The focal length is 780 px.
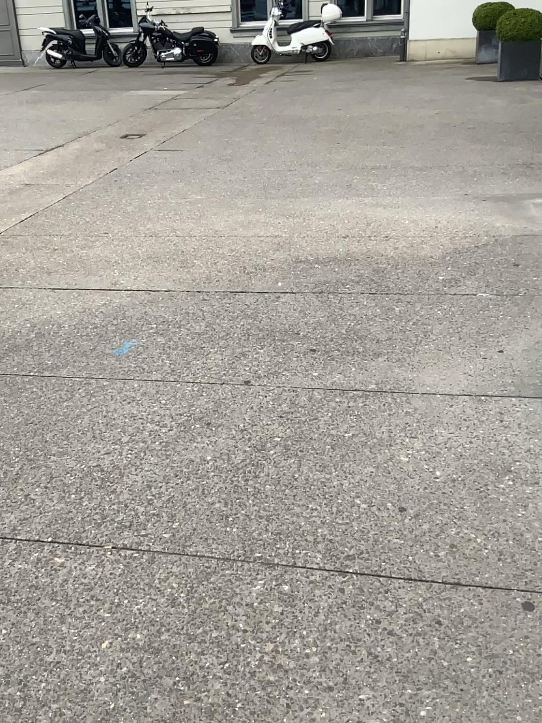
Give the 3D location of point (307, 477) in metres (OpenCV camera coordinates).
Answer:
(0.12, 0.40, 2.72)

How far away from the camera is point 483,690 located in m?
1.88

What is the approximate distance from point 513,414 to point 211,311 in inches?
69.6

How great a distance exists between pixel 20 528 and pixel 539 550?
1605 millimetres

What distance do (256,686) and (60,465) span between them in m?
1.26

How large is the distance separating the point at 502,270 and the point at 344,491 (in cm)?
231

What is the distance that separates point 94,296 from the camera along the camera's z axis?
448 cm

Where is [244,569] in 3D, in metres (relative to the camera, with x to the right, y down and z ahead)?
(-0.08, 0.61, 2.30)

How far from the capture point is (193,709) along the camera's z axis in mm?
1869

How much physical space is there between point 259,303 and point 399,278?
2.73ft

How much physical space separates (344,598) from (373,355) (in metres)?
1.57

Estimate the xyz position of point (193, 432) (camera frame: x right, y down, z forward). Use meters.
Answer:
(-0.30, 0.28, 3.03)

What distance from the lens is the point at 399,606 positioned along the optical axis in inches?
84.3

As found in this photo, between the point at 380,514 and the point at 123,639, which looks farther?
the point at 380,514

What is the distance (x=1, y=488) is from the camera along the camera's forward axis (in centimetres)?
275

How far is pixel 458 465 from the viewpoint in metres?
2.72

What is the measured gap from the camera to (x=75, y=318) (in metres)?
4.20

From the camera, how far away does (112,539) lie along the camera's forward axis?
246cm

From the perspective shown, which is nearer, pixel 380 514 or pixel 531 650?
pixel 531 650

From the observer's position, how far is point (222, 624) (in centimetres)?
211
